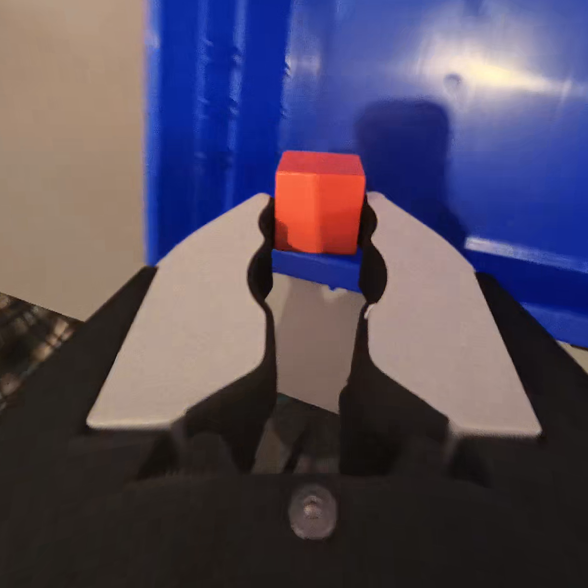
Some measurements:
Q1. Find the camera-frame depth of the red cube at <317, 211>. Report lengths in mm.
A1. 116mm

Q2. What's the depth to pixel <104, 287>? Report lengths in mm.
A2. 330mm

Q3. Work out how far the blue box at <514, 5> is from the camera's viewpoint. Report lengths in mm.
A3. 169mm

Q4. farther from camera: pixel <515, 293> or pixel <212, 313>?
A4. pixel <515, 293>

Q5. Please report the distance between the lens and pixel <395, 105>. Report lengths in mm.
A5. 205mm

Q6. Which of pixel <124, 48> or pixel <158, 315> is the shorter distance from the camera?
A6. pixel <158, 315>

